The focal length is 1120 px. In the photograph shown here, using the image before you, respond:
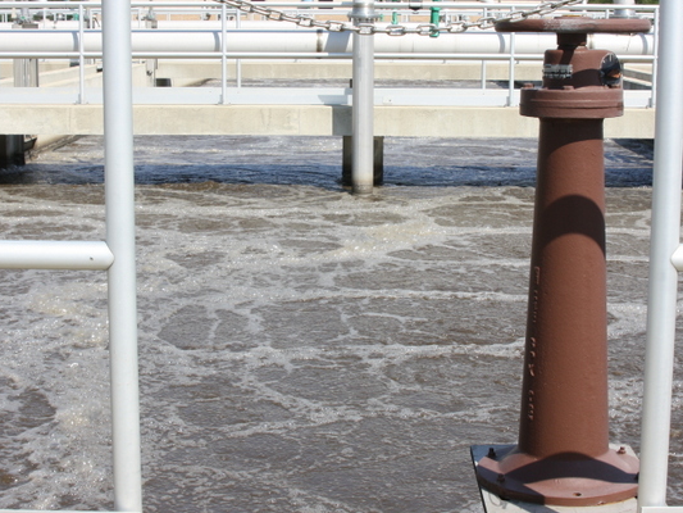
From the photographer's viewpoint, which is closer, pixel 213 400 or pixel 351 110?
pixel 213 400

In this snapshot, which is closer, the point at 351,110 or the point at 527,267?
the point at 527,267

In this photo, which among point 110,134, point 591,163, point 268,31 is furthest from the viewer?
point 268,31

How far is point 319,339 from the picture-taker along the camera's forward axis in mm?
6221

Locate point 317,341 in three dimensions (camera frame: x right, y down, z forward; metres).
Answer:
(-0.13, 0.47, 6.17)

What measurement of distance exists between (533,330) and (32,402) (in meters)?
2.93

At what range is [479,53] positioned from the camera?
13269 mm

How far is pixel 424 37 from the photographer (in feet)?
43.9

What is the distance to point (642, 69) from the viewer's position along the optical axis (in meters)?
18.9

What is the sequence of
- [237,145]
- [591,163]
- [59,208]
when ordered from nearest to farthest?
[591,163] → [59,208] → [237,145]

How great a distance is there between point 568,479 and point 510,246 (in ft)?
19.5

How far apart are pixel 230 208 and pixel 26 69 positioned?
235 inches

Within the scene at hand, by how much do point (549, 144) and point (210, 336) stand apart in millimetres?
3750

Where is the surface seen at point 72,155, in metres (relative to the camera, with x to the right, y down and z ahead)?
(-3.51, -1.31, 14.66)

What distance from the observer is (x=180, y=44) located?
11922 millimetres

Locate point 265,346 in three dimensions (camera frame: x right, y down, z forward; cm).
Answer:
(-41, 49, 607)

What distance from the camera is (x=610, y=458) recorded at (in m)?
3.04

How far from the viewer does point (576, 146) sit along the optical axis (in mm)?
2778

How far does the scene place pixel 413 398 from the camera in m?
5.19

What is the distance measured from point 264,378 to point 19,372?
122 centimetres

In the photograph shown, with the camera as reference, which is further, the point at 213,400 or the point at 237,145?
the point at 237,145

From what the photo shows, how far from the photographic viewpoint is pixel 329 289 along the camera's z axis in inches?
292

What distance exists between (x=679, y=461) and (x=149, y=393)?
94.3 inches
